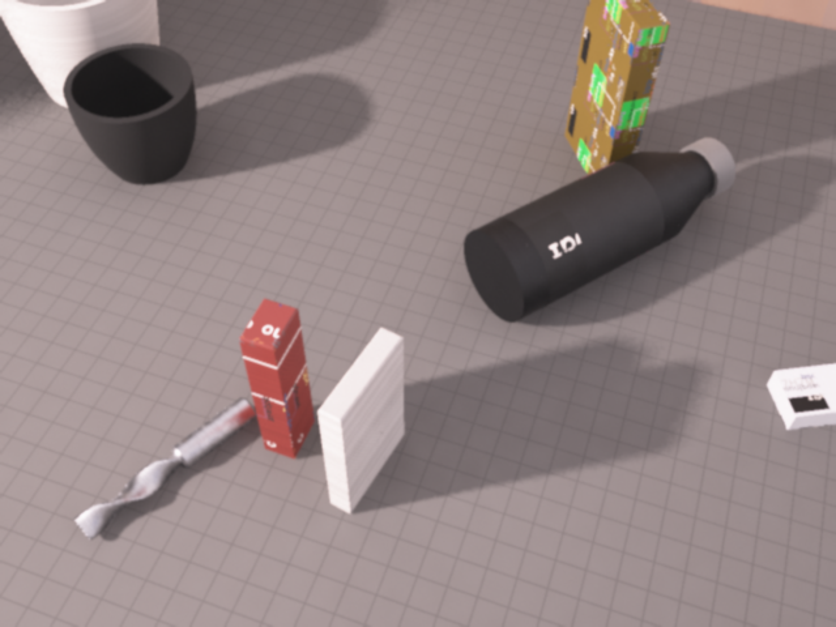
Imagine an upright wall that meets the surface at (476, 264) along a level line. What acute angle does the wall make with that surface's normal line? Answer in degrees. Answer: 90
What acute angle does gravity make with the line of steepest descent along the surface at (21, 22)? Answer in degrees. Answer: 5
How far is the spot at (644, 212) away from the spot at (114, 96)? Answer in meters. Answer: 0.297
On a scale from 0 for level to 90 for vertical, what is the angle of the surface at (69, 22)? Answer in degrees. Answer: 87
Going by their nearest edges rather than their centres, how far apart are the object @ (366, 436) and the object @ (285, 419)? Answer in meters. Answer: 0.025
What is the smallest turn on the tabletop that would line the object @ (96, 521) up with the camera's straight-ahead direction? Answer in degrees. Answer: 45
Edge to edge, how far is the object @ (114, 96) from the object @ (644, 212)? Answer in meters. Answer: 0.163
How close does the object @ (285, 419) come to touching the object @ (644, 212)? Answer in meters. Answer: 0.105
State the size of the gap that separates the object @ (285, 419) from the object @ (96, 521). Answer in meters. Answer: 0.009
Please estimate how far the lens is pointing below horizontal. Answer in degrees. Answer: 52
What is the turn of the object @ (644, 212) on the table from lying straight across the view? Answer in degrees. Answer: 33
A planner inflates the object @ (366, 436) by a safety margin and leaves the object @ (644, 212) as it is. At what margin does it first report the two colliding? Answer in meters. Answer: 0.077
